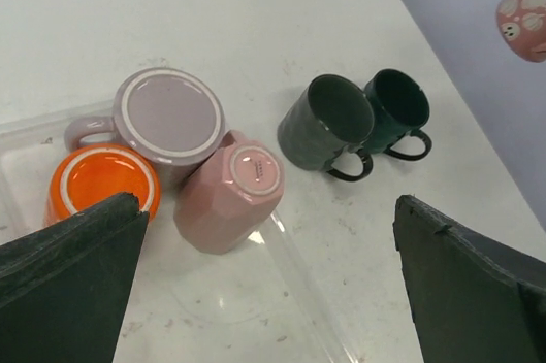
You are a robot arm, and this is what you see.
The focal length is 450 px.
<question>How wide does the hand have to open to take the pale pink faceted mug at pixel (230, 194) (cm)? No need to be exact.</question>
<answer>7 centimeters</answer>
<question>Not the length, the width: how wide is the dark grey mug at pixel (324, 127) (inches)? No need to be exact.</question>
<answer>Somewhere near 4 inches.</answer>
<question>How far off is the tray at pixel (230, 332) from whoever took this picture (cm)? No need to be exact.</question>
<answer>Its depth is about 42 centimeters.</answer>
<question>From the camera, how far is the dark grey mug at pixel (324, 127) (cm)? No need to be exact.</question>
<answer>Close to 48 centimeters.</answer>
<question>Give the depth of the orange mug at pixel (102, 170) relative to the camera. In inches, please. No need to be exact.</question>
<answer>Roughly 14 inches.</answer>
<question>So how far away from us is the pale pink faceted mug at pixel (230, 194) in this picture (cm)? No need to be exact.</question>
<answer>The pale pink faceted mug at pixel (230, 194) sits about 37 centimeters away.</answer>
